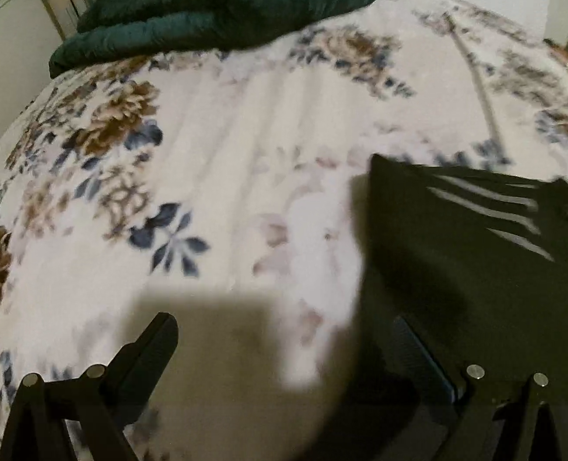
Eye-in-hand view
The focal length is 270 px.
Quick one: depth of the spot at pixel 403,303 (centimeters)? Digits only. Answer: 15.7
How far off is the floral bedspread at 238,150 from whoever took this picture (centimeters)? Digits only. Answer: 24.5
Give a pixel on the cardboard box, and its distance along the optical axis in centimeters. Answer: not in this picture
